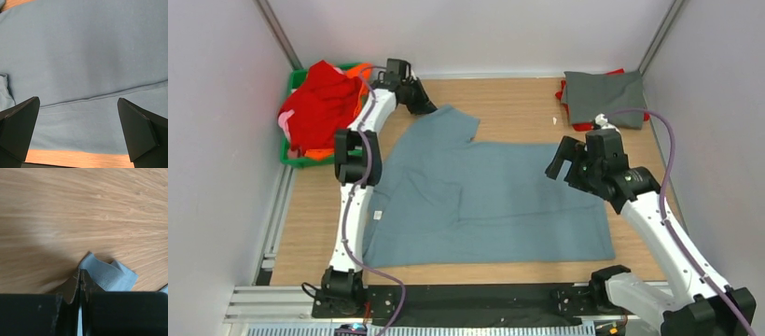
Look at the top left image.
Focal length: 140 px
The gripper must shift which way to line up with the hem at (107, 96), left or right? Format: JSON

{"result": "right"}

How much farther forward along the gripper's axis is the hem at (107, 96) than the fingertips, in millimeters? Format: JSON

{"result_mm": 85}

